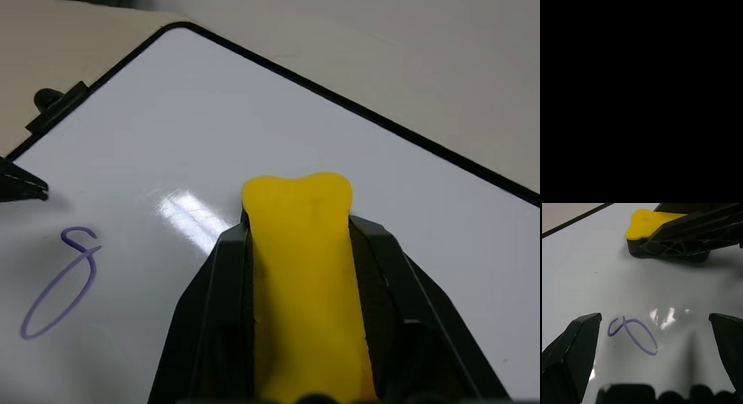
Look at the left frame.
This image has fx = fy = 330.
Input: What's the camera depth reading for the yellow eraser seen at (x=297, y=203)? I need it in millimetres. Format: JSON
Output: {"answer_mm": 101}
Input: From where this photo was taken, how far away is the spot at (x=208, y=144)? I need it in millimetres. Format: JSON
Output: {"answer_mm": 141}
Input: Can you measure the spot at (x=65, y=150) to the yellow eraser seen at (x=297, y=203)? I need it in millimetres. Format: JSON
Output: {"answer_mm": 109}
Input: What depth does the camera see the spot at (x=360, y=234) at? I need it in millimetres. Format: JSON
Output: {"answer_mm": 88}
